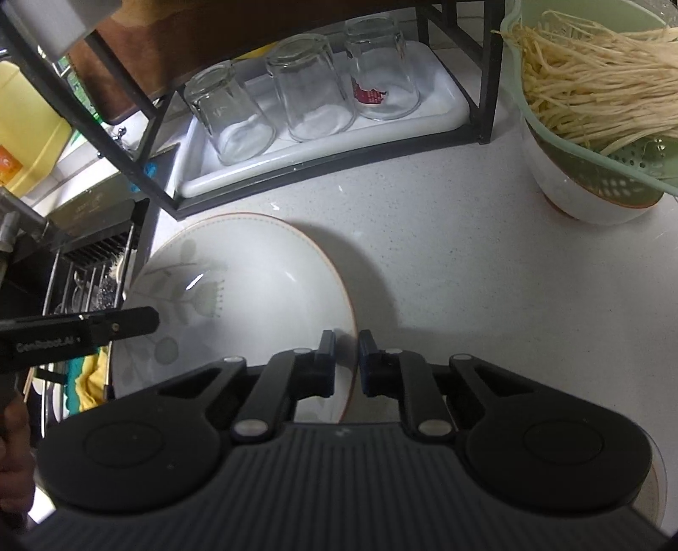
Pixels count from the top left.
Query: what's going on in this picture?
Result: a black gripper is holding the edge of a pale plate over a kitchen counter, with upside-down glasses on a rack and a green colander of noodle-like strands nearby.
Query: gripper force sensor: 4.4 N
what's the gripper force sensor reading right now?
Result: the gripper force sensor reads 4.4 N.
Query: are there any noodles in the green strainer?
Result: yes, there's a pile of thin noodle-like strands in it.
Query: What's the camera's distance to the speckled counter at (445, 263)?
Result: About 7.8 inches.
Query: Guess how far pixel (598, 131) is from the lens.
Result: Maybe 4.6 inches.
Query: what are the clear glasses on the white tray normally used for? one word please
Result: drinking
